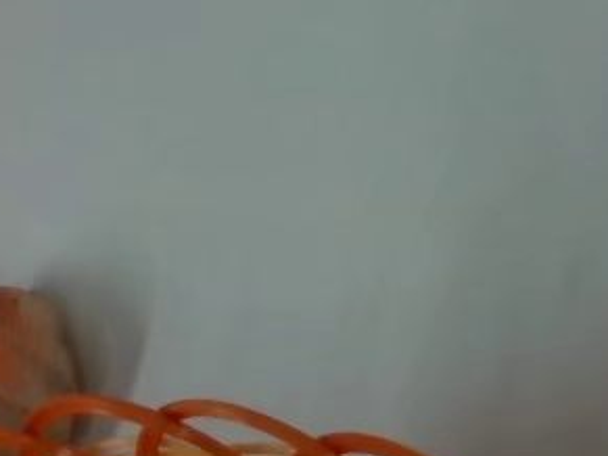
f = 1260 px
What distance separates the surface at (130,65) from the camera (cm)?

38.8 centimetres.

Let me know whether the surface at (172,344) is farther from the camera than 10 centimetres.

yes

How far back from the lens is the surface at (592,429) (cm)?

That's 25.8 centimetres.

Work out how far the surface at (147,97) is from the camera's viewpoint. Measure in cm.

I'd estimate 37.9 centimetres.

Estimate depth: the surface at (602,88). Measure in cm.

Depth: 27.5 centimetres.

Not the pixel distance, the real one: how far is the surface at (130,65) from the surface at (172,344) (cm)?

About 9.2 centimetres.

